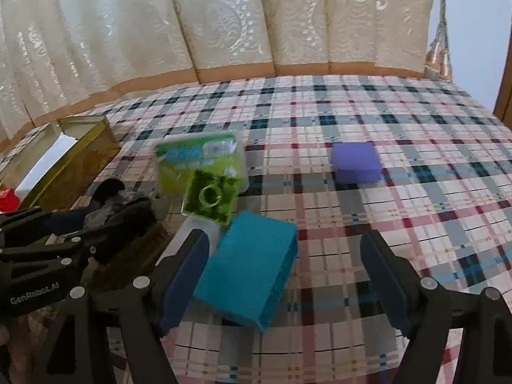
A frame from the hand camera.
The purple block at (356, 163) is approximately 4 cm in width.
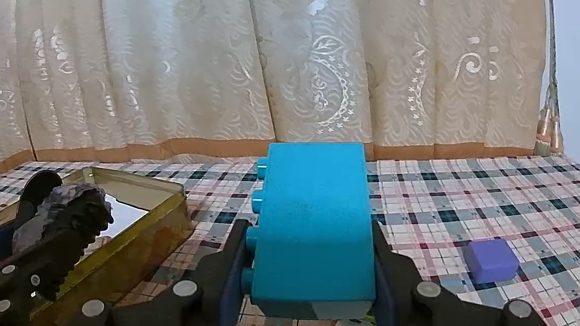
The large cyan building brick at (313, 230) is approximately 4 cm in width.
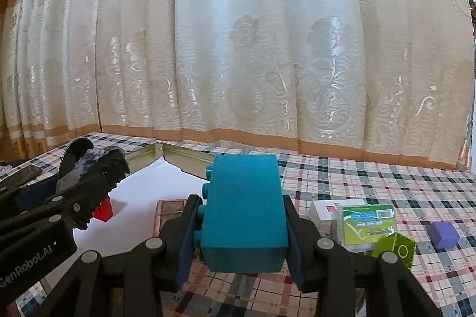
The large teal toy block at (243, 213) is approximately 4 cm in width.
